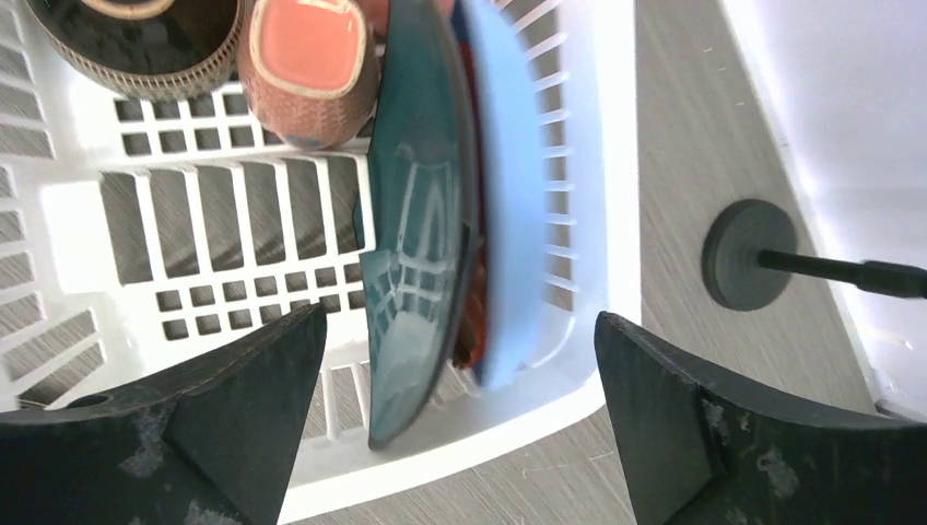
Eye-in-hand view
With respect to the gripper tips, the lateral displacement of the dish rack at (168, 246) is 191 mm to the left.
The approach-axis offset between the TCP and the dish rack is 120 mm.
